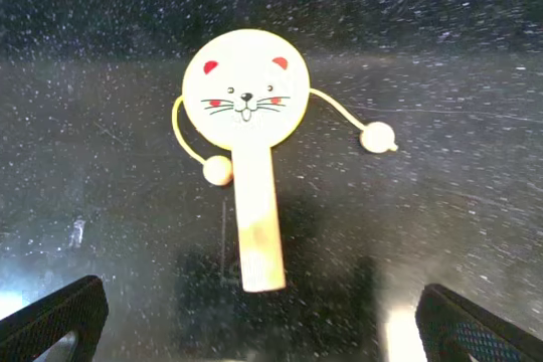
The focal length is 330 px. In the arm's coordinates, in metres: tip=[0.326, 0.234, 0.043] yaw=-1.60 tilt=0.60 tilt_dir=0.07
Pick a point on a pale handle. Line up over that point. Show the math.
Pale handle: at (254, 151)
Where the gripper would land: (266, 287)
Offset right in the image: about -0.006 m
Offset up in the image: about 0.049 m
Image right, in the arm's axes = (cos(yaw), sin(yaw)) = (cos(-1.60), sin(-1.60)) = (-0.029, -1.000)
Image up, in the arm's axes = (-sin(yaw), cos(yaw)) = (1.000, -0.029)
Move = offset right * image right + offset up * image up = -0.006 * (-0.029, -1.000) + 0.049 * (1.000, -0.029) = (0.049, 0.005) m
New position = tip + move = (0.326, 0.234) + (0.049, 0.005) = (0.375, 0.239) m
Distance to move = sqrt(0.049^2 + 0.005^2) = 0.049 m
Lined up to begin with (within 0.02 m)? 0.049 >= 0.02, so no
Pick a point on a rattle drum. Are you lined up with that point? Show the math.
Rattle drum: at (245, 101)
Where the gripper would land: (266, 287)
Offset right in the image: about -0.010 m
Offset up in the image: about 0.069 m
Image right, in the arm's axes = (cos(yaw), sin(yaw)) = (cos(-1.60), sin(-1.60)) = (-0.029, -1.000)
Image up, in the arm's axes = (-sin(yaw), cos(yaw)) = (1.000, -0.029)
Move = offset right * image right + offset up * image up = -0.010 * (-0.029, -1.000) + 0.069 * (1.000, -0.029) = (0.069, 0.008) m
New position = tip + move = (0.326, 0.234) + (0.069, 0.008) = (0.395, 0.242) m
Distance to move = sqrt(0.069^2 + 0.008^2) = 0.069 m
Lined up (within 0.02 m)? 0.069 >= 0.02, so no
